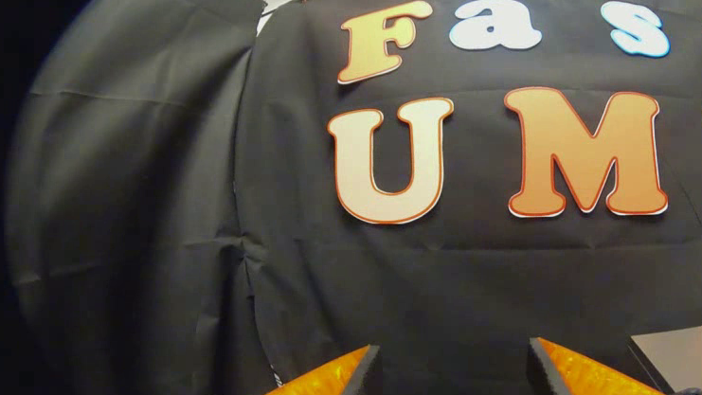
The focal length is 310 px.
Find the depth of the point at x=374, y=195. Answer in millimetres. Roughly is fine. 709 mm
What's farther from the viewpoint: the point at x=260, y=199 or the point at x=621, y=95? The point at x=260, y=199
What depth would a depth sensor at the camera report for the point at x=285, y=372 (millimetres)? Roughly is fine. 776 mm
